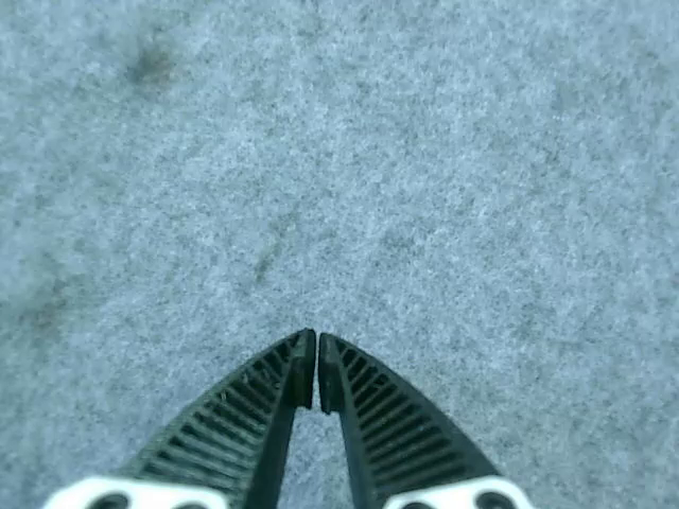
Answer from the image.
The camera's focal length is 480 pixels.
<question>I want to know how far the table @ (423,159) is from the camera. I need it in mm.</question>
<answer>162 mm.</answer>
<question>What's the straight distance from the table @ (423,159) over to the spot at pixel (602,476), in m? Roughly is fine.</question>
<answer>0.11 m.</answer>
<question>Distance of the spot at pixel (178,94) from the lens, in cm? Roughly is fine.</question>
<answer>16 cm.</answer>
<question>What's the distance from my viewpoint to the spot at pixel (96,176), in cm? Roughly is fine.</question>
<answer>15 cm.</answer>
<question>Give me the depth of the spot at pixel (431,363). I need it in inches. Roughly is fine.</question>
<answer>6 in.</answer>
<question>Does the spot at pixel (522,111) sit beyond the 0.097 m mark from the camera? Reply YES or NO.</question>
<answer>YES.</answer>
